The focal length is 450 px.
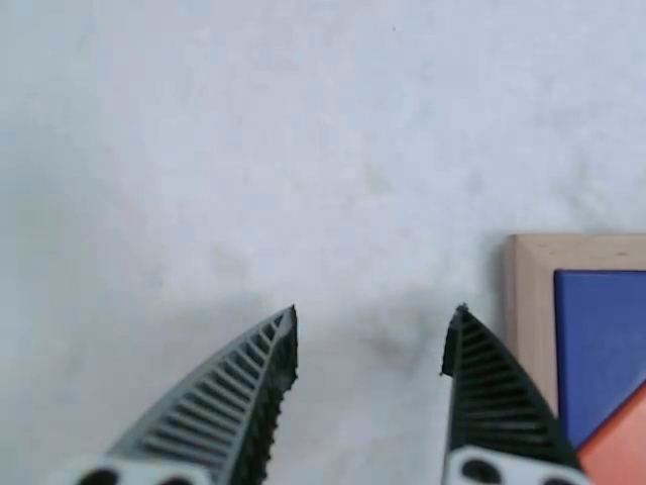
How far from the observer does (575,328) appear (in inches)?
4.97

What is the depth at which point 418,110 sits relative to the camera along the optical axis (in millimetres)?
142

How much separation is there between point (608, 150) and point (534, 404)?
8.6cm

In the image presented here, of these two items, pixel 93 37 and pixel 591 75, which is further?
pixel 93 37

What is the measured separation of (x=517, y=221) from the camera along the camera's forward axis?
135mm

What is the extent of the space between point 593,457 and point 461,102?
10.7 cm

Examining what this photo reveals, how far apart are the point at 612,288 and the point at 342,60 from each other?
10.4cm

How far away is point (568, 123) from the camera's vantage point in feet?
0.446

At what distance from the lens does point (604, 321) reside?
126 millimetres

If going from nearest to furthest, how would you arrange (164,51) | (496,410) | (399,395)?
1. (496,410)
2. (399,395)
3. (164,51)

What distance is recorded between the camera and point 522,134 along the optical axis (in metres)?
0.137

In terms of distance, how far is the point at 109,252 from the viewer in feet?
0.493

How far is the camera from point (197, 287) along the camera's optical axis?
0.145 meters

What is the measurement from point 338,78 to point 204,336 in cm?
9.2

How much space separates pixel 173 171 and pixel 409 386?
0.101 m

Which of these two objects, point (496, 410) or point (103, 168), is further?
point (103, 168)

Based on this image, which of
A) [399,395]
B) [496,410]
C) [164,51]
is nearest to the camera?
[496,410]

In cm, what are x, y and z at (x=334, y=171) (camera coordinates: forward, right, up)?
(14.3, 0.4, 2.3)

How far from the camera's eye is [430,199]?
0.139 m

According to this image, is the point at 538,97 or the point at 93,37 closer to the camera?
the point at 538,97

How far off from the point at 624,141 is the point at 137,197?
15.1 cm

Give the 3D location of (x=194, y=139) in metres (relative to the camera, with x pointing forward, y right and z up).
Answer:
(0.151, -0.042, 0.035)

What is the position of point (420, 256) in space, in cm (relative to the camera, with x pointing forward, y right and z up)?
(13.7, 2.9, -0.3)
